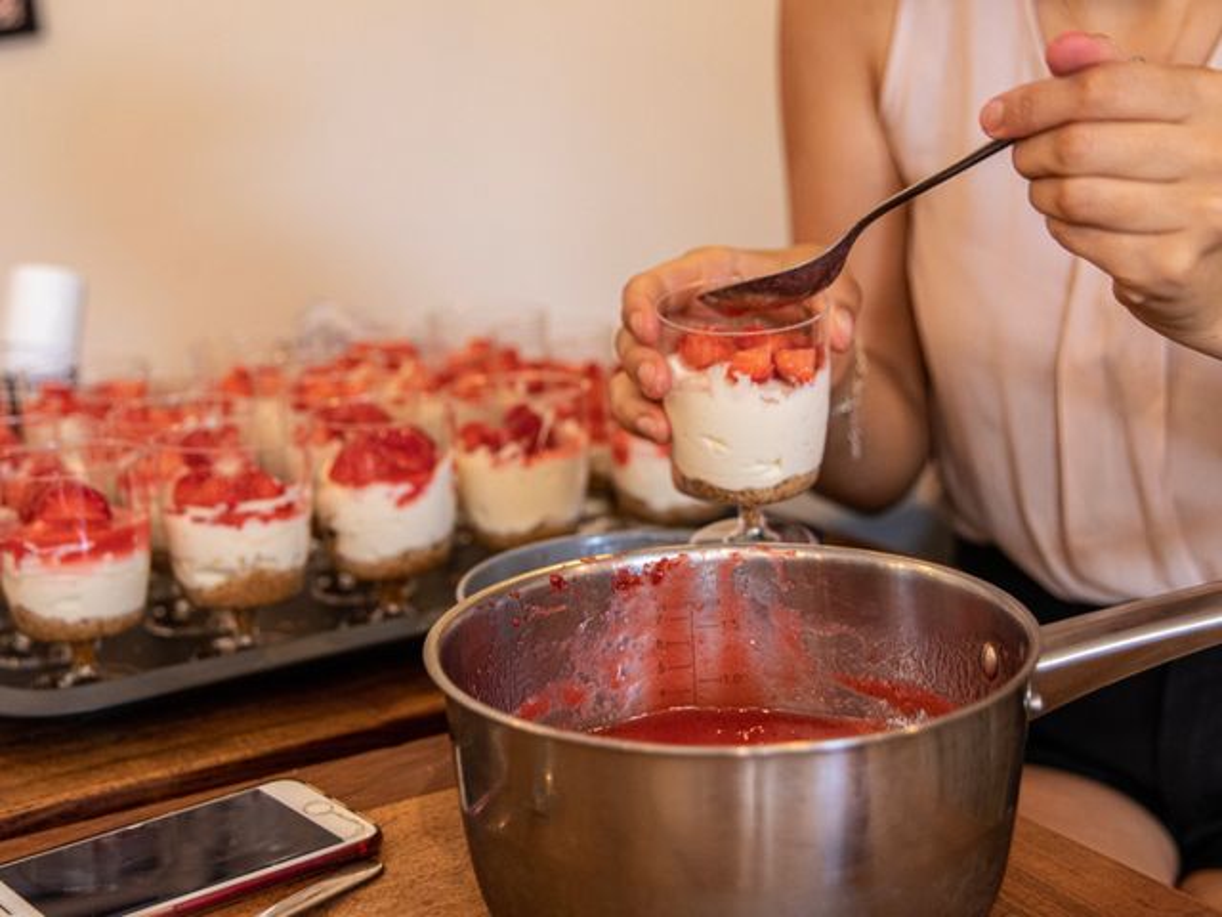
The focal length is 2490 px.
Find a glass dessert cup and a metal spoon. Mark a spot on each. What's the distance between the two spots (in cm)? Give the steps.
Glass dessert cup: at (745, 404), depth ≈ 97.9 cm
Metal spoon: at (839, 251), depth ≈ 94.8 cm
Offset across the image ≈ 6.7 cm
Depth offset = 97.9 - 94.8 = 3.1 cm
Straight-line distance = √(offset across the image² + depth offset²) = √(6.7² + 3.1²) = 7.4 cm
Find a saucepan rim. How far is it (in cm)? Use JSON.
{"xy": [734, 749], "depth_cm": 69.9}
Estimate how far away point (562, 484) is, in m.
1.20
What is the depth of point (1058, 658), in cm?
75.1
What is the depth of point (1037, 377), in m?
1.06
